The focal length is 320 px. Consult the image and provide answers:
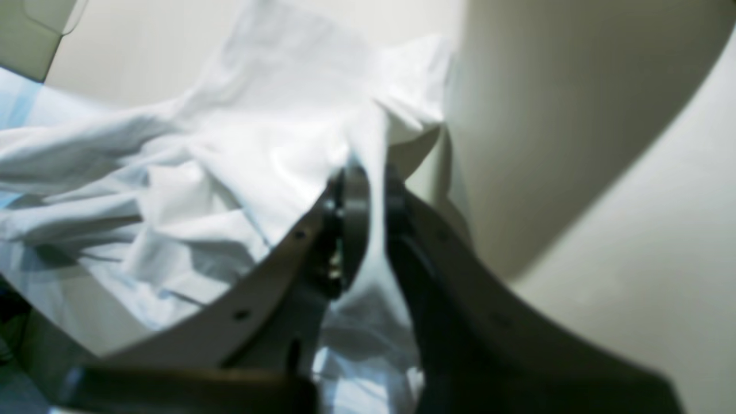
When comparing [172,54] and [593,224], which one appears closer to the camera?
[593,224]

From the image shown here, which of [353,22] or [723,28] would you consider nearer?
[723,28]

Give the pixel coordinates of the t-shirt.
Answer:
(230, 167)

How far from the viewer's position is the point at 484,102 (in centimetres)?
23.1

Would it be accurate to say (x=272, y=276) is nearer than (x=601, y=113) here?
Yes

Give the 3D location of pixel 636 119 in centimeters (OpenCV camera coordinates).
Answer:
(16.4, -5.4, 19.1)

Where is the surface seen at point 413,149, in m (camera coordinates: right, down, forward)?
(0.035, -0.046, 0.246)

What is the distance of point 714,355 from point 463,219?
0.480 ft

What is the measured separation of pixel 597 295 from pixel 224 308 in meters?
0.21

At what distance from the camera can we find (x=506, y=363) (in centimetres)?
4.9

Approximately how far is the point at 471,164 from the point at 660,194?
10.8cm

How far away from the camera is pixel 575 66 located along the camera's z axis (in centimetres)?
21.1

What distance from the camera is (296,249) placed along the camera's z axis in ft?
0.26

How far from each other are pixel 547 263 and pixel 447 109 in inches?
5.09

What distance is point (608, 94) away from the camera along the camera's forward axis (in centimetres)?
19.9

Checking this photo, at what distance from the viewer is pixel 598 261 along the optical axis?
0.611 ft

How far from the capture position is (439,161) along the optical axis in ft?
0.78

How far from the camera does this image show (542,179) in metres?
0.21
